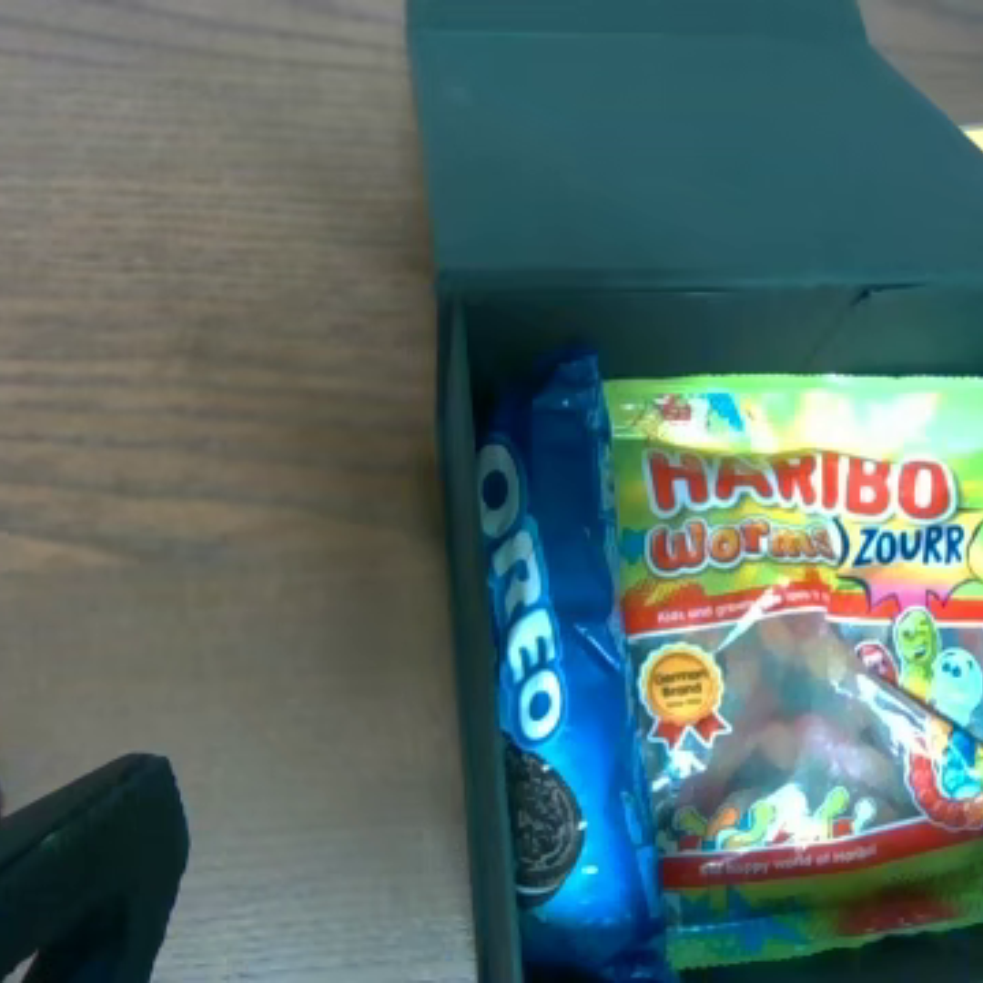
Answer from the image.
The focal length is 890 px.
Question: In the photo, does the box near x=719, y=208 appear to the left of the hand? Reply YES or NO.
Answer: NO.

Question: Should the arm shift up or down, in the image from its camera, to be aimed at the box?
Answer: Up.

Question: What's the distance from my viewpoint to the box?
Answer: 10.6 inches.

